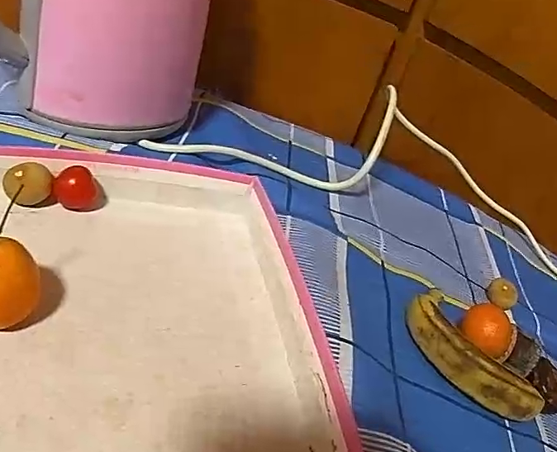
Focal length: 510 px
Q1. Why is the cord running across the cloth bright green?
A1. It isn't green; the cord is white.

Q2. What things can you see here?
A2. I can see a pink-rimmed tray, a pink container with a grey base, a white cord, a banana, several round fruits, a blue patterned cloth and brown wooden panels.

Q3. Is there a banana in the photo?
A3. Yes, there is a banana on the right.

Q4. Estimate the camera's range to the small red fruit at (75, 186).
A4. 27.4 centimeters.

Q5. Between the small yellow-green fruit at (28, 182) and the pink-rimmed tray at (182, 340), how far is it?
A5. 13.0 centimeters.

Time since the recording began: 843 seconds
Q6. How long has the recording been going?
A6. 843 seconds

